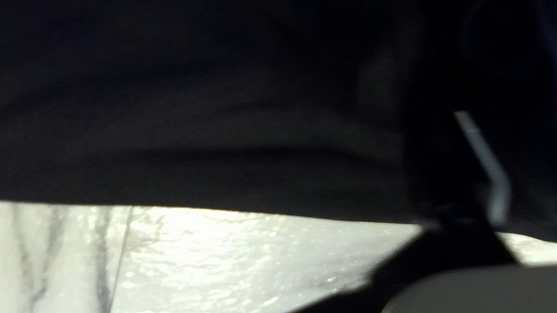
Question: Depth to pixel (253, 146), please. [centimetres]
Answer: I'd say 16.0 centimetres.

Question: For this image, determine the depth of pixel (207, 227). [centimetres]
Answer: 18.3 centimetres.

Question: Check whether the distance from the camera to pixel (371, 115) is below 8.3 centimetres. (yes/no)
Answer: no

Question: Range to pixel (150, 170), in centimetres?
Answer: It's roughly 15.0 centimetres from the lens.

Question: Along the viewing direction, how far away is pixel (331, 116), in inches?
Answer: 6.5 inches.

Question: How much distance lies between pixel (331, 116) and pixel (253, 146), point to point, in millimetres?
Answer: approx 26 millimetres

